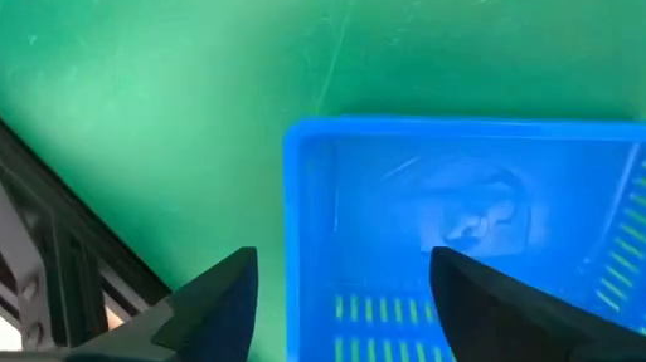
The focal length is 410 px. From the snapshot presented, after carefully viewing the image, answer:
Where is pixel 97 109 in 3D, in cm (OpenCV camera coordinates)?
(-9.2, -2.9, 16.2)

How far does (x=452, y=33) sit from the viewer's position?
15.5cm

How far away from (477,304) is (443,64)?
0.107 metres

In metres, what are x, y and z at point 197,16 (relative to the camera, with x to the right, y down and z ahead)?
(-0.047, -0.060, 0.149)

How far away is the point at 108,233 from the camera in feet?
0.601

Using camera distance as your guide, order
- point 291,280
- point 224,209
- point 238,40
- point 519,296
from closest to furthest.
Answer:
1. point 519,296
2. point 291,280
3. point 238,40
4. point 224,209

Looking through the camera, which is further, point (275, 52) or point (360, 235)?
point (360, 235)

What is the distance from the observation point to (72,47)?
5.97 inches

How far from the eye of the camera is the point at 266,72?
0.521ft

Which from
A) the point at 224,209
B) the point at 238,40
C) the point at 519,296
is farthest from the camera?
the point at 224,209

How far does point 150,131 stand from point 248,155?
0.137ft

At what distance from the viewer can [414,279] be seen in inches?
7.69

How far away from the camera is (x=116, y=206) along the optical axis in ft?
0.591

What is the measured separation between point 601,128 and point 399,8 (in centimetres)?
7.7

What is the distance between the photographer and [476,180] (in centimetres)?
17.7

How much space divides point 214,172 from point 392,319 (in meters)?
0.103

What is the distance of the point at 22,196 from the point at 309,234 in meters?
0.117

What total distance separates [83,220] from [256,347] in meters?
0.110

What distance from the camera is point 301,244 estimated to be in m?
0.125

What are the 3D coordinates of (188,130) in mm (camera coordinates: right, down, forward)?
(-56, -21, 167)

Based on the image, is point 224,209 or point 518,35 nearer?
point 518,35

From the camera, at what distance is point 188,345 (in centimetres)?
5.9

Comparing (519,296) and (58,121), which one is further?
(58,121)
